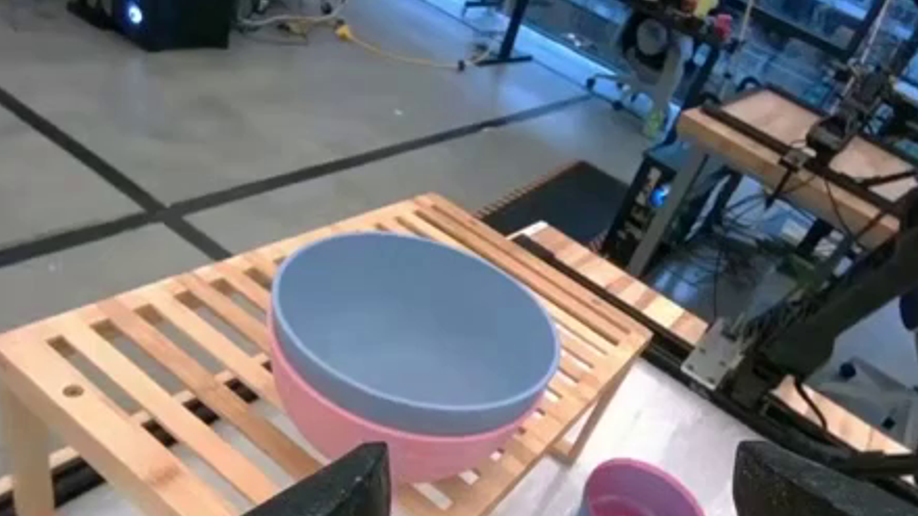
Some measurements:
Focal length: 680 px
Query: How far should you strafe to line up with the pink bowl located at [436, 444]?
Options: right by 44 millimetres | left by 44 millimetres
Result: left by 44 millimetres
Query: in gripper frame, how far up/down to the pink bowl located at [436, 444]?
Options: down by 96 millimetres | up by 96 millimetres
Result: down by 96 millimetres
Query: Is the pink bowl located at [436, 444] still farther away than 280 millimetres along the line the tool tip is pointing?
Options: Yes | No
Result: No
